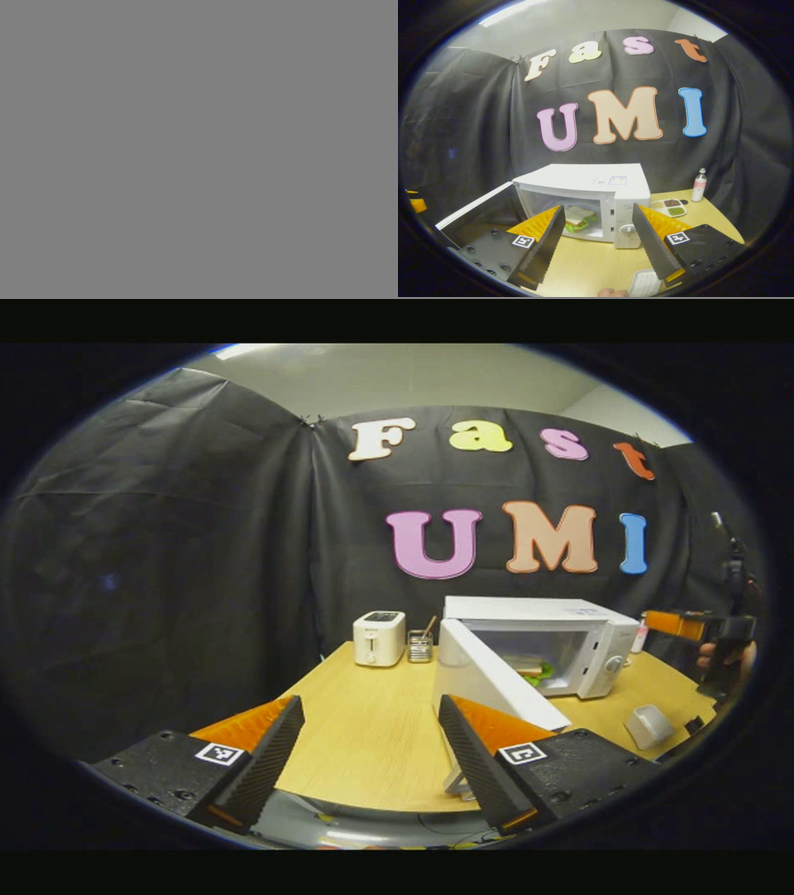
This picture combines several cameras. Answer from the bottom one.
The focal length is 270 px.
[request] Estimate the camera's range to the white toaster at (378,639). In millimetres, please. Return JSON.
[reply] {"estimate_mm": 695}
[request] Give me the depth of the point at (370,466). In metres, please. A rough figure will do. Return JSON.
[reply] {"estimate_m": 0.85}
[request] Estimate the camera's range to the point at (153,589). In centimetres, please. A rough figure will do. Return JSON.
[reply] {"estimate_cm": 41}
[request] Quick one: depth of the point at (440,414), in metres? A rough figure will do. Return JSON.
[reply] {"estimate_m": 0.78}
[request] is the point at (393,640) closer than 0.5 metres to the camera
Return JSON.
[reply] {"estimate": false}
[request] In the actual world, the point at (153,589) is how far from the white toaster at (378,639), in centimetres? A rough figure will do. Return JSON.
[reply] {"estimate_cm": 60}
